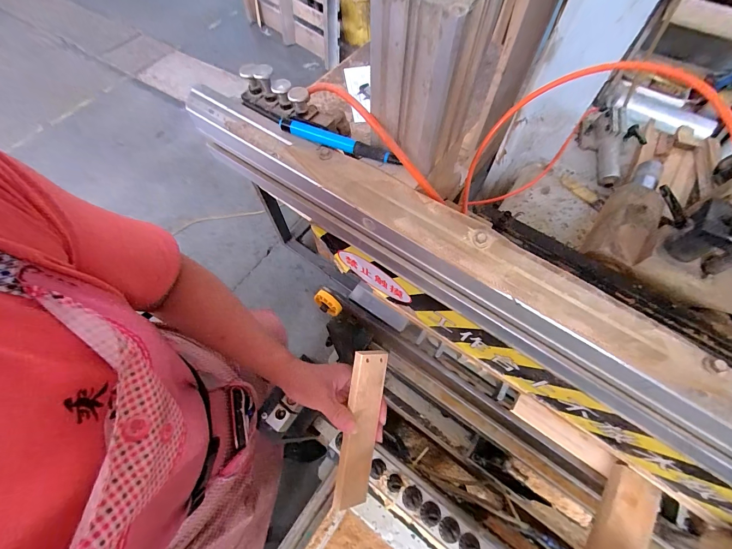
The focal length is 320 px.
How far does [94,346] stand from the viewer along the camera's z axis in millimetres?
221

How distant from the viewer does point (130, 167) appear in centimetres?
169.3

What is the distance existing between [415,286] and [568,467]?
1.083 feet

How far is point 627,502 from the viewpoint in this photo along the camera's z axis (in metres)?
0.353

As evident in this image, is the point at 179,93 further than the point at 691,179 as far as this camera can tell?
Yes

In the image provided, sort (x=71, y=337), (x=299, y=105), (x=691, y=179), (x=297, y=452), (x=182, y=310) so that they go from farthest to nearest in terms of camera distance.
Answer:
(x=297, y=452) → (x=691, y=179) → (x=182, y=310) → (x=299, y=105) → (x=71, y=337)

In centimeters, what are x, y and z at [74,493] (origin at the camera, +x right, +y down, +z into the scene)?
(-17.8, 13.4, 19.4)

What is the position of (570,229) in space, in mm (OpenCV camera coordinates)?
(434, -96, 677)

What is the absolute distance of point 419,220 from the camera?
261 millimetres

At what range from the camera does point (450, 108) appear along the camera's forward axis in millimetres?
244

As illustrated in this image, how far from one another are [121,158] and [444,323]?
203.4cm

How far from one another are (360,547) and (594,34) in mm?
1471

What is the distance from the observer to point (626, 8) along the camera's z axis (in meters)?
0.496

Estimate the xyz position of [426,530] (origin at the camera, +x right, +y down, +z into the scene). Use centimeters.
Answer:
(8.9, 37.6, 46.7)

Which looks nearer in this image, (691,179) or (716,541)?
(716,541)

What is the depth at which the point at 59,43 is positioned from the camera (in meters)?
1.625

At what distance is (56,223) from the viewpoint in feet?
0.704

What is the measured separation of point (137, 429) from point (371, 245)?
9.23 inches

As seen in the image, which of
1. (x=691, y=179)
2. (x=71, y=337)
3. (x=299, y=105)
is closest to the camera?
(x=71, y=337)

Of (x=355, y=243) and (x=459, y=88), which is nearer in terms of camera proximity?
(x=459, y=88)

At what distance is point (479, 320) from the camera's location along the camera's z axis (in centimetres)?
30.2

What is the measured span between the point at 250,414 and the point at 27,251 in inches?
14.34

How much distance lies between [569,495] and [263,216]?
152.7 centimetres
